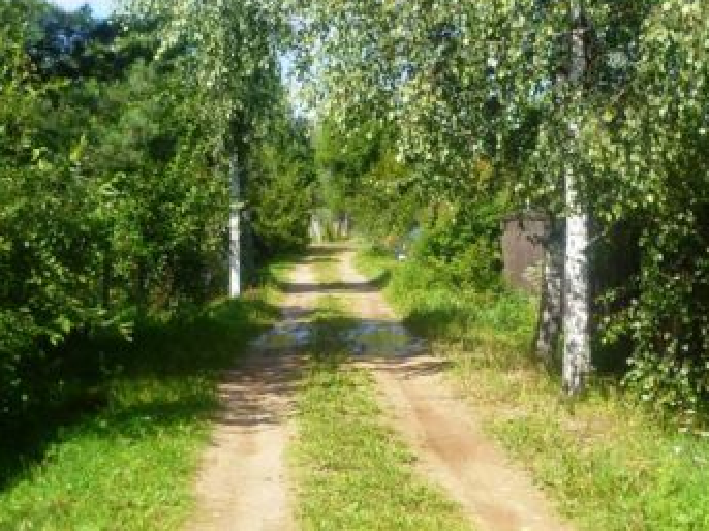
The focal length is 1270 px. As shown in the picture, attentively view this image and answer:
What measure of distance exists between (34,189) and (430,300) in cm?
1372

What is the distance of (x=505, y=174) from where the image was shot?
1158 cm

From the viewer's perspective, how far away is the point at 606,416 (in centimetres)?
1065

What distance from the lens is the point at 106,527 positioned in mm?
7560

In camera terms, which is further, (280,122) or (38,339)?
(280,122)

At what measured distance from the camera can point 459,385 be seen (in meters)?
13.2

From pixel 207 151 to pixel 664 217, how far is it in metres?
13.7

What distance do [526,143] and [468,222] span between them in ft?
42.9

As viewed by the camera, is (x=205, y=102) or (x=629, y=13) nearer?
(x=629, y=13)

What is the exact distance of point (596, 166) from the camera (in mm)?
9596

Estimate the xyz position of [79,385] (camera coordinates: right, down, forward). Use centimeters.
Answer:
(-283, 124, 1299)

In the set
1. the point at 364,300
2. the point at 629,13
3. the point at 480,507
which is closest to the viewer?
the point at 480,507

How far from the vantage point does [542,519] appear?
26.6ft

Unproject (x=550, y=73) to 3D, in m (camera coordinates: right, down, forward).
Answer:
(1.63, -1.59, 10.64)

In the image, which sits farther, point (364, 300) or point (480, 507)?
point (364, 300)

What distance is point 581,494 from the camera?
8.42 meters

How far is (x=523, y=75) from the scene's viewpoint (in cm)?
1017

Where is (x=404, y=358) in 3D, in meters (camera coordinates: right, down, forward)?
(0.62, 1.16, 15.84)

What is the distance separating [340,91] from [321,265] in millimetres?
35872

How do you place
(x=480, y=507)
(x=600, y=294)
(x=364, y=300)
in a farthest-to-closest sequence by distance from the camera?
1. (x=364, y=300)
2. (x=600, y=294)
3. (x=480, y=507)

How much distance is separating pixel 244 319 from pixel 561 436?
12098mm

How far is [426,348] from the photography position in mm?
16791

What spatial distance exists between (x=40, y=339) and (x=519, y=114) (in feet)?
15.3
